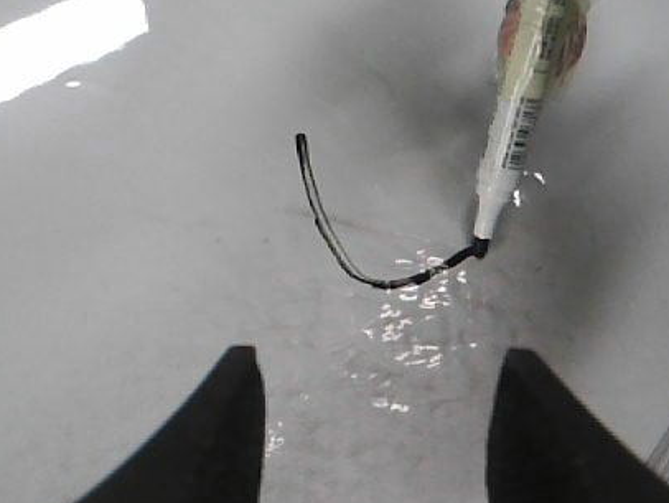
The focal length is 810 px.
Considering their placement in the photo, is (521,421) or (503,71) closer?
(521,421)

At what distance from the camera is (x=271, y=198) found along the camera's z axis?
25.5 centimetres

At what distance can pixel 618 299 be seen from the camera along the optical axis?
307 mm

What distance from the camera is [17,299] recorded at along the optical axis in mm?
208

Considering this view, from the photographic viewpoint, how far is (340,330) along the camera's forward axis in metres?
0.249

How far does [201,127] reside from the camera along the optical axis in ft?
0.824

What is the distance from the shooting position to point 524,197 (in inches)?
12.01

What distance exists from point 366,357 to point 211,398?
15.6 cm

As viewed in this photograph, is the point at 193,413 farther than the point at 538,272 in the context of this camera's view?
No

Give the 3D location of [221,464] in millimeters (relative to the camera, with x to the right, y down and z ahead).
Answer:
(-12, 22, 90)

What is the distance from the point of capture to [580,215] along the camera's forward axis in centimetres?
31.5

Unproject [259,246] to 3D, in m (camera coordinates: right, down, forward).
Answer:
(-0.023, -0.002, 0.247)

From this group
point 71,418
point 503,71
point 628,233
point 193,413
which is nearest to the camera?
point 193,413

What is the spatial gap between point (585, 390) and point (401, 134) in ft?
0.360

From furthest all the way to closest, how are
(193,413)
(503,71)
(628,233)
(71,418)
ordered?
(628,233) → (503,71) → (71,418) → (193,413)

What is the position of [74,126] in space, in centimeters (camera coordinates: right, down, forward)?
(-7.3, -3.5, 23.1)

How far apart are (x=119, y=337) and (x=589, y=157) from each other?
205mm

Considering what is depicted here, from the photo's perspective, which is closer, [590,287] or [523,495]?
[523,495]

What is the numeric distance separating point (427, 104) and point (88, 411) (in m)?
0.162

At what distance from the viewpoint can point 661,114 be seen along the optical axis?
1.189 feet

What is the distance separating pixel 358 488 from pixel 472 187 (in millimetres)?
116

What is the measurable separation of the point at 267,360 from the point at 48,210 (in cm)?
7.2

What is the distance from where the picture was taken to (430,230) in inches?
10.99
